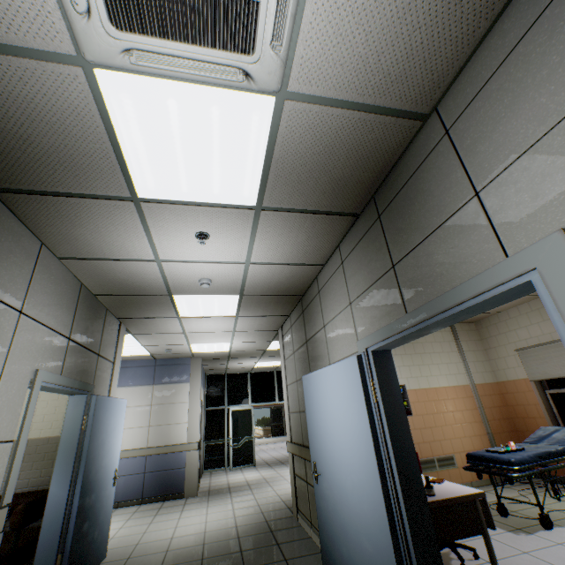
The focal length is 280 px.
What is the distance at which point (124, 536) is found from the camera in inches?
184

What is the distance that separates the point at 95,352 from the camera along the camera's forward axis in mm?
3957

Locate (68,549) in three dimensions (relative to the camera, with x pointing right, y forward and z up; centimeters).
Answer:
(-236, 311, -294)

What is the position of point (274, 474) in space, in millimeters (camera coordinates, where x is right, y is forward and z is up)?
(-222, 8367, -5687)

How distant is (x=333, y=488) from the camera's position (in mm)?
2883

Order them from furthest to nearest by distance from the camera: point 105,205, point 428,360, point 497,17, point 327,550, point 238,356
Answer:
point 238,356
point 428,360
point 327,550
point 105,205
point 497,17

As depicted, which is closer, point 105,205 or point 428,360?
point 105,205

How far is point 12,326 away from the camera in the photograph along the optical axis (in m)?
2.35

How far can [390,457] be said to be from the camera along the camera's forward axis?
2232mm

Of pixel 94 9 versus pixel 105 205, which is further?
pixel 105 205

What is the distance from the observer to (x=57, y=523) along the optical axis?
3.12m

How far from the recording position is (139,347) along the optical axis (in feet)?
21.6

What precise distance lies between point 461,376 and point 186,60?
757cm

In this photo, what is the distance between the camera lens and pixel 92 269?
3229 millimetres

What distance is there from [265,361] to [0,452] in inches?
308

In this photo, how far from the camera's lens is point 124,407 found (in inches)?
181

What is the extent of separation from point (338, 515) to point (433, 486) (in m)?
0.95

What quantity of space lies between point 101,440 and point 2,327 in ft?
8.03

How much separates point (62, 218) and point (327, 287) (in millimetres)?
2781

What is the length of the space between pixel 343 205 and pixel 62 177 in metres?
2.21

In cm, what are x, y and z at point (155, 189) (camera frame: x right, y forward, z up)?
(-99, 221, 73)

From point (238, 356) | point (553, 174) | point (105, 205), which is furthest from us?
point (238, 356)

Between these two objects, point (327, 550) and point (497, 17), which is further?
point (327, 550)
